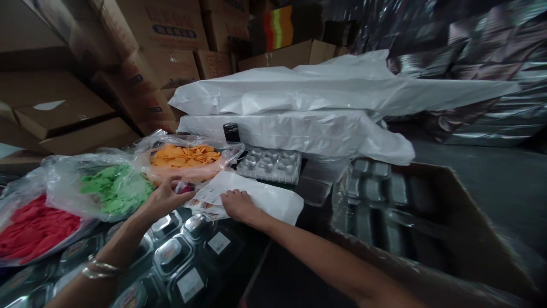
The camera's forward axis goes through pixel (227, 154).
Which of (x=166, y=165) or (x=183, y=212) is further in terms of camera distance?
(x=166, y=165)

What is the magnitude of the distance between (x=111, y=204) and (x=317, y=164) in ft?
2.648

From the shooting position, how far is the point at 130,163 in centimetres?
48.2

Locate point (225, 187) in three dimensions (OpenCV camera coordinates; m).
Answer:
(-0.007, 0.155, 0.467)

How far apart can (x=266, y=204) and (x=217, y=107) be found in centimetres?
54.0

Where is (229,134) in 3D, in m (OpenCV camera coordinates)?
(0.009, -0.111, 0.589)

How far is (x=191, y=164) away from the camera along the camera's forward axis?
611mm

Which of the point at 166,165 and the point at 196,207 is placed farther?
the point at 166,165

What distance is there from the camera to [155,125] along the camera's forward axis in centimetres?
103.5

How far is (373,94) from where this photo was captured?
0.337 meters

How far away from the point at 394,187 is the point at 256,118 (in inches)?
40.34

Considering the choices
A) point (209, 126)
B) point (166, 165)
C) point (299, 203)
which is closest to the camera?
point (299, 203)

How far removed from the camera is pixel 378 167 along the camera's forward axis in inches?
34.04

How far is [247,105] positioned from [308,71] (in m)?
0.323

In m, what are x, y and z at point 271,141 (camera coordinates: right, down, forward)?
(0.184, -0.068, 0.559)

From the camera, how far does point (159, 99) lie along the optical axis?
83.3 centimetres

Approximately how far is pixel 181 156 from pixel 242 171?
12.98 inches

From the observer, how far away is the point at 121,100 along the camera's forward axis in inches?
40.03

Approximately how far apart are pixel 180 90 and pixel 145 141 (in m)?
0.404

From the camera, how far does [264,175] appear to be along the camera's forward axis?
469 millimetres

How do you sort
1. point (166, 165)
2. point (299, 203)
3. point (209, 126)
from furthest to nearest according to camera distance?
point (209, 126) > point (166, 165) > point (299, 203)

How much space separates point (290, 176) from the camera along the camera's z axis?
1.409 feet
